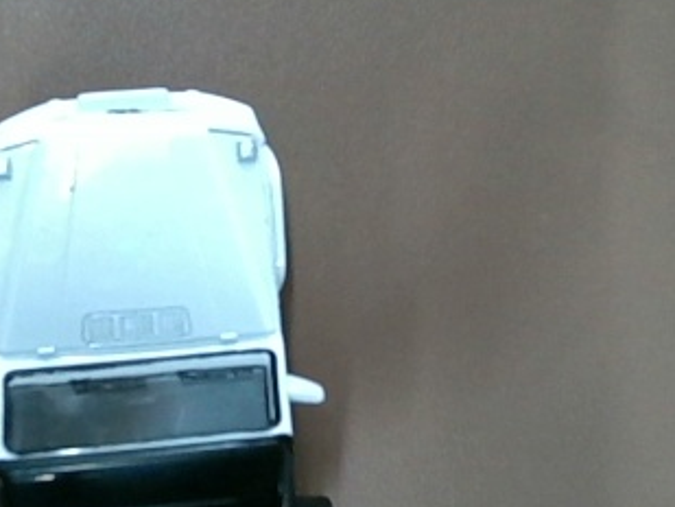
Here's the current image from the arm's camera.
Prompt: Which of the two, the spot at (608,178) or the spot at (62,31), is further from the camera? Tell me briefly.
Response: The spot at (608,178), it's more distant.

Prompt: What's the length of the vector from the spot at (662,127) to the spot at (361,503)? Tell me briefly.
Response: Straight line: 10 centimeters.

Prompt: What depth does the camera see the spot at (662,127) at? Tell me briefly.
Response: 18 centimeters or so.

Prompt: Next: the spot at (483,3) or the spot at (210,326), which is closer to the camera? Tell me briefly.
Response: Should be the spot at (210,326).

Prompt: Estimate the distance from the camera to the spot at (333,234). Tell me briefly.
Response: That's 17 centimeters.

